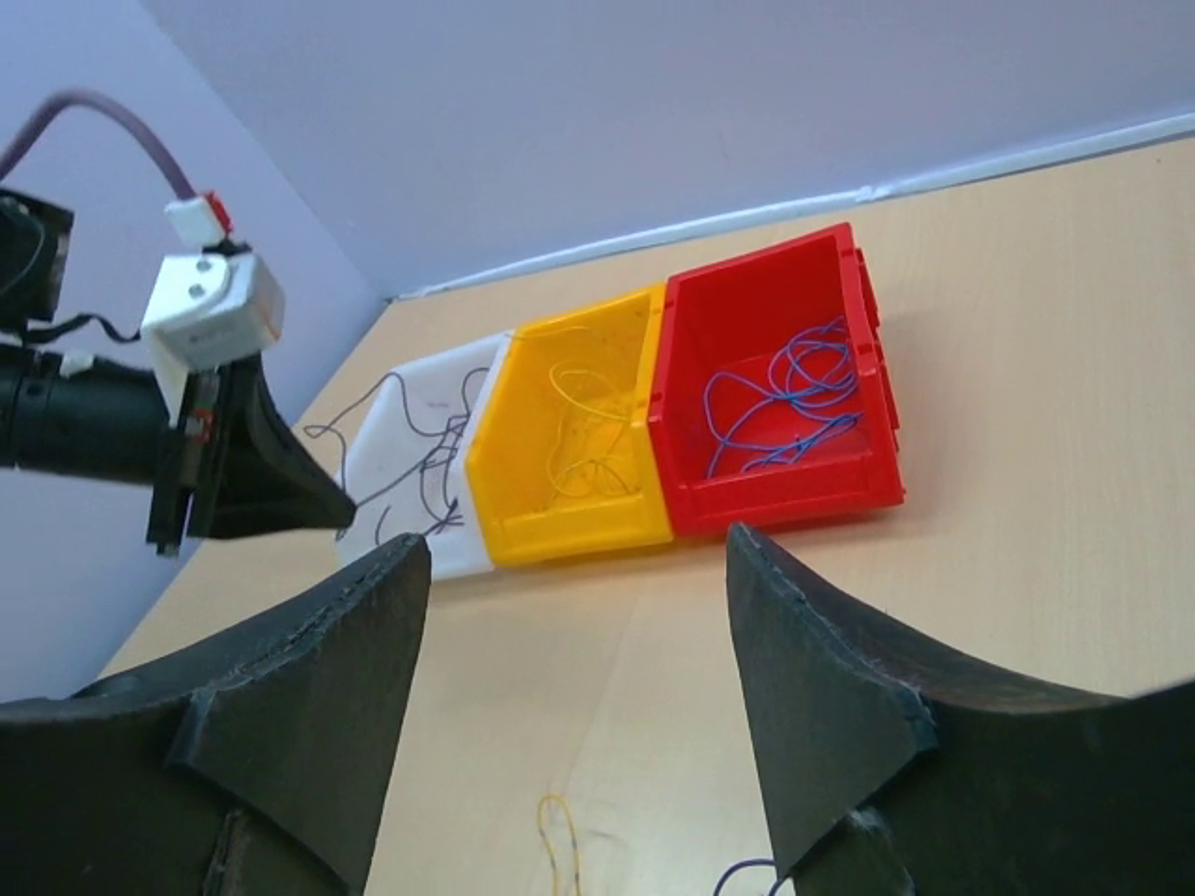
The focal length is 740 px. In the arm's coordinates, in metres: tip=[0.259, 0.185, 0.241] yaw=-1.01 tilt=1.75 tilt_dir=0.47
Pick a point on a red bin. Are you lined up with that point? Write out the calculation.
Red bin: pixel (785, 495)
Spot straight below the gripper: below the picture
Error right in the picture ≈ 0.021 m
Error up in the picture ≈ 0.171 m
Picture right, in the arm's axes = (cos(yaw), sin(yaw)) = (cos(-1.01), sin(-1.01)) = (0.532, -0.847)
Picture up, in the arm's axes = (-sin(yaw), cos(yaw)) = (0.847, 0.532)
Move = error right × picture right + error up × picture up = 0.021 × (0.532, -0.847) + 0.171 × (0.847, 0.532) = (0.156, 0.073) m
New position = tip + move = (0.259, 0.185) + (0.156, 0.073) = (0.415, 0.258) m
Distance to move = √(0.156² + 0.073²) = 0.172 m
Lined up (within 0.02 m)? 0.172 ≥ 0.02, so no
